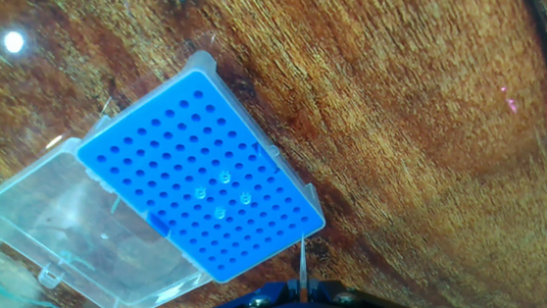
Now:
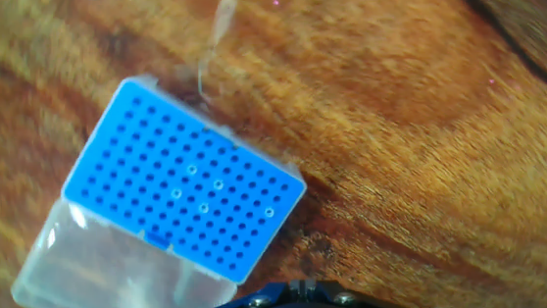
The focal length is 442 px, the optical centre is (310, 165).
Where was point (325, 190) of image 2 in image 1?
[343, 204]
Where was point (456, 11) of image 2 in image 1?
[537, 78]
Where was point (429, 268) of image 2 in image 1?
[406, 289]
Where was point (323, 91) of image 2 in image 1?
[379, 114]
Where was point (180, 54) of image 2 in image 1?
[245, 35]
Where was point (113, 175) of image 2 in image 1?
[140, 152]
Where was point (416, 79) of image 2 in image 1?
[470, 128]
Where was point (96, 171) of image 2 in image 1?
[123, 143]
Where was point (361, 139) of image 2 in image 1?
[395, 168]
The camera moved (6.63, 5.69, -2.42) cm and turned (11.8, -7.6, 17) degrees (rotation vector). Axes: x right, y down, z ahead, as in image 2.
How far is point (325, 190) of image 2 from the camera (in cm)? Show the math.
Same point in image 1: (343, 204)
Lens distortion: small
Without the rotation = (343, 204) rotated by (-11.8, 7.6, -17) degrees = (429, 278)
Parallax in x = 429 - 325 = 104 px
Pixels from centre = 429 - 310 = 119 px
Depth = (focal length * move right - pixels from centre * move ahead) / parallax = (442 * 6.63 - 119 * (-2.42)) / 104 = (2930.46 - (-287.98)) / 104 = 3218.44 / 104 = 30.9 cm
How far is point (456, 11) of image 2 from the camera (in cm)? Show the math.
Same point in image 1: (537, 78)
Lens distortion: small
Without the rotation = (537, 78) rotated by (-11.8, 7.6, -17) degrees = (582, 92)
Parallax in x = 582 - 456 = 126 px
Pixels from centre = 582 - 310 = 272 px
Depth = (focal length * move right - pixels from centre * move ahead) / parallax = (442 * 6.63 - 272 * (-2.42)) / 126 = (2930.46 - (-658.24)) / 126 = 3588.7 / 126 = 28.5 cm
